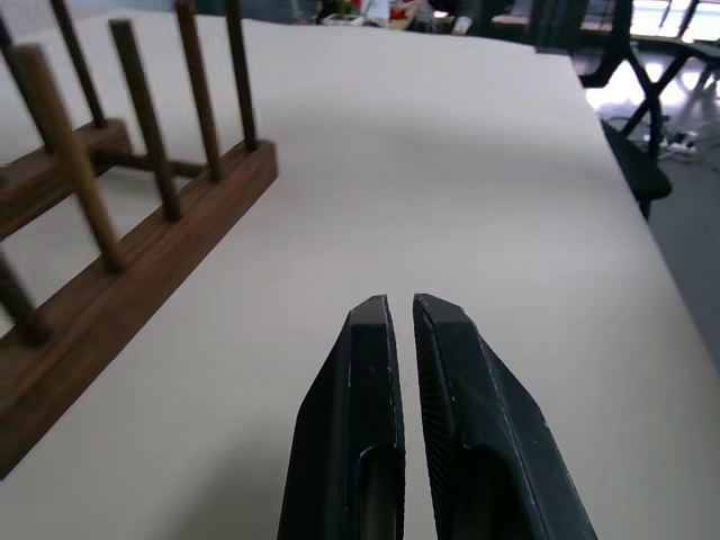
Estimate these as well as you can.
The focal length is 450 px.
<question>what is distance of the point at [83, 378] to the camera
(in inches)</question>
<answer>5.8 inches, roughly.</answer>
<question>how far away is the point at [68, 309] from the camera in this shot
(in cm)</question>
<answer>About 15.2 centimetres.</answer>
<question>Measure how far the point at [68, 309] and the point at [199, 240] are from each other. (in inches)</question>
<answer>It comes to 2.5 inches.</answer>
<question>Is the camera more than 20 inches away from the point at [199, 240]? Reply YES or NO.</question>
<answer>NO.</answer>
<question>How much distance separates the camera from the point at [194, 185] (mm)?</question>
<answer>I'd estimate 223 millimetres.</answer>
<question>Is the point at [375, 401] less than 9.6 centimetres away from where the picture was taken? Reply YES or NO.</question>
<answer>YES.</answer>
